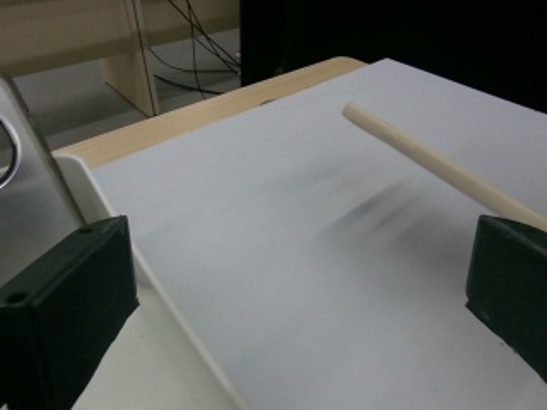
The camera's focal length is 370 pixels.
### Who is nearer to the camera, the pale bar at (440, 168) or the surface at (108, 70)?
pale bar at (440, 168)

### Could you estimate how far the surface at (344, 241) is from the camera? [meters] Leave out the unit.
0.323

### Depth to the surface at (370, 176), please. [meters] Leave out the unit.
0.392

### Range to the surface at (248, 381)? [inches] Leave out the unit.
9.0

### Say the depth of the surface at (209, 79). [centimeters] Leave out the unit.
203.9

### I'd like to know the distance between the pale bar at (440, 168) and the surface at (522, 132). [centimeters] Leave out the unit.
32.6

